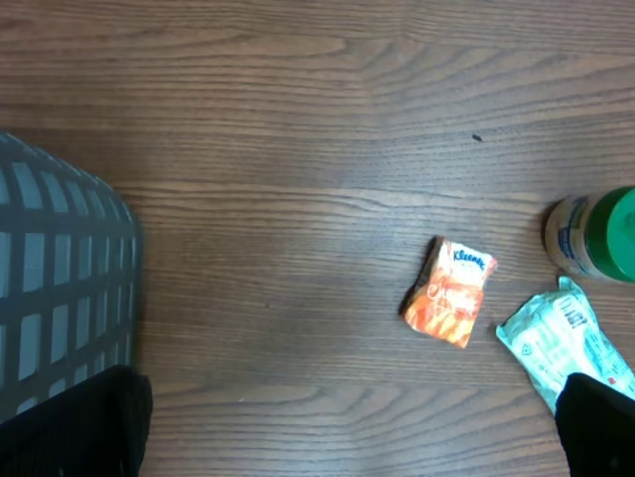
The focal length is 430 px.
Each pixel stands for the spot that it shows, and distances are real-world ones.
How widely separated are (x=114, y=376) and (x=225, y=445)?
30.4cm

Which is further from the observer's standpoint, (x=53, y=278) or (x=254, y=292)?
(x=254, y=292)

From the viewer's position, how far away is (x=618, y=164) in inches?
13.48

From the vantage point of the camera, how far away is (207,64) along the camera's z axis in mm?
356

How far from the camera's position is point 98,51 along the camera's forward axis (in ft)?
1.18

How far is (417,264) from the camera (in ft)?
1.15

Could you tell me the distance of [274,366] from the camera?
356 mm

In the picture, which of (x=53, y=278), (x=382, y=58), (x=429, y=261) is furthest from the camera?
(x=382, y=58)

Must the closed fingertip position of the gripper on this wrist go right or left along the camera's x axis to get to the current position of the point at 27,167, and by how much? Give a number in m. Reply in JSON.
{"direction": "left", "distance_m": 0.138}

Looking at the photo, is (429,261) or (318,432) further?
(318,432)

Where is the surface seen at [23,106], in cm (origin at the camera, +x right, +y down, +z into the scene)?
(-23.5, -10.6, 36.1)

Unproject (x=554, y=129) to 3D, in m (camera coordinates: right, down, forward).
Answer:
(0.199, -0.092, 0.344)

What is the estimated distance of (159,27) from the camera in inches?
14.05

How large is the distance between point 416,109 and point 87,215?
250 mm

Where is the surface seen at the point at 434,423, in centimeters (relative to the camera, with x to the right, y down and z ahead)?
(9.8, 15.4, 35.1)

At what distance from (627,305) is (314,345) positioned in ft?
0.88

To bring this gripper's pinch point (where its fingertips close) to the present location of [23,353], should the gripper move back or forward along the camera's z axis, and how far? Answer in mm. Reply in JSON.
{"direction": "forward", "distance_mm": 104}

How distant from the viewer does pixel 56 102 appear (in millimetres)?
360

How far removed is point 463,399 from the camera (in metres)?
0.35

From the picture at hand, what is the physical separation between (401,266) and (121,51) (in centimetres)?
28.7

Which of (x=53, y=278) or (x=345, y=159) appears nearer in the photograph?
(x=53, y=278)

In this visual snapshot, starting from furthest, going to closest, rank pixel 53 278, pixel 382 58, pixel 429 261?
pixel 382 58 > pixel 429 261 > pixel 53 278

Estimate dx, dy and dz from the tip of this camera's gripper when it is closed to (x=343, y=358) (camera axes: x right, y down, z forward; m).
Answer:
(0.015, 0.065, 0.258)

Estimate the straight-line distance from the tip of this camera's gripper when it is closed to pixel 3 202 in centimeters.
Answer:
16.5

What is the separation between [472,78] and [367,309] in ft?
0.69

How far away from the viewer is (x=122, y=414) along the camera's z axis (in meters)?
0.09

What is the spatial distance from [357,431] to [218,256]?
18.4 cm
